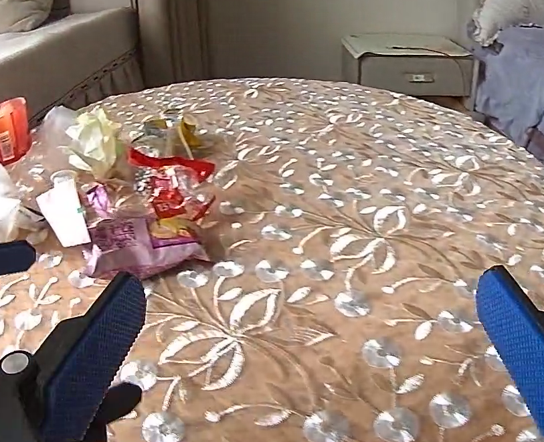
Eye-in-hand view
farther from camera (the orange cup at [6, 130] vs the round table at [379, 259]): The orange cup
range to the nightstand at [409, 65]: 131.4 centimeters
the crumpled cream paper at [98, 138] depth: 38.6 centimeters
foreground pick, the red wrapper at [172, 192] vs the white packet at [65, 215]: The white packet
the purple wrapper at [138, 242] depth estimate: 30.0 centimeters
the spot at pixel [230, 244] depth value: 34.1 centimeters
